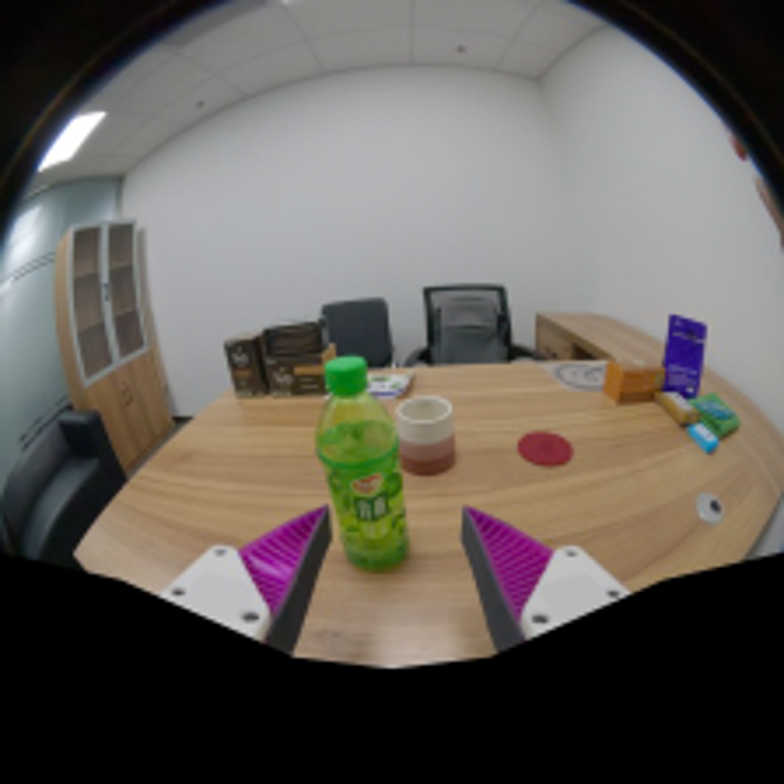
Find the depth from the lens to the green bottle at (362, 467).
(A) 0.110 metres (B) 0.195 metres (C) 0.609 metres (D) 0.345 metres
(B)

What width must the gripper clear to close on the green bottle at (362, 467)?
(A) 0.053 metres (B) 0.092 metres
(A)

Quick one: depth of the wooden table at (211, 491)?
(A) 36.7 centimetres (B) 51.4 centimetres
(A)

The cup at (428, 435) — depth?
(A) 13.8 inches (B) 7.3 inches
(A)

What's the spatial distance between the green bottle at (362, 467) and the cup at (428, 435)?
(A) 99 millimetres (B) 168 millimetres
(B)

